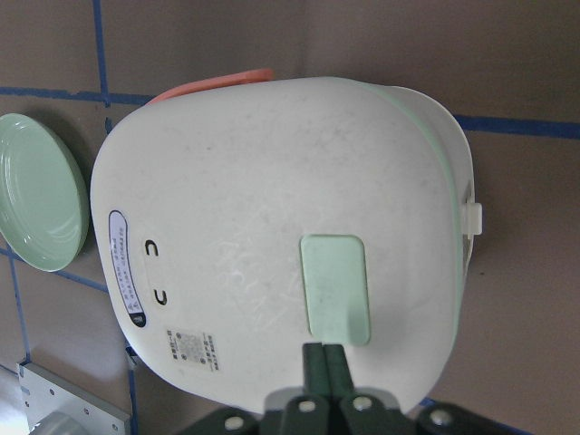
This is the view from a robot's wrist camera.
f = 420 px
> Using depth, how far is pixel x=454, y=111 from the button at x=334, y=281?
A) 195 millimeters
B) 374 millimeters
A
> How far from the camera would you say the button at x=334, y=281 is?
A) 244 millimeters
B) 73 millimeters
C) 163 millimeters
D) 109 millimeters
C
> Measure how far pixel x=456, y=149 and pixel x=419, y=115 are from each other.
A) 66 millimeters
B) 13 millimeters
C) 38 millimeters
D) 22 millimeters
A
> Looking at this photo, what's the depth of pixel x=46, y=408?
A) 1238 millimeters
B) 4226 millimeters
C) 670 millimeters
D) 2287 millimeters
C
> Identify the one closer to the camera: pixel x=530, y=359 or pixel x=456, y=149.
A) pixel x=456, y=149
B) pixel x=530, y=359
A
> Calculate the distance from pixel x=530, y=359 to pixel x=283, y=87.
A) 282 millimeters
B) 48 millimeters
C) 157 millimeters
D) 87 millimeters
A
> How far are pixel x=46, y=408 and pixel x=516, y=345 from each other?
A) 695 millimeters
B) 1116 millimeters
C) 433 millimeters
A
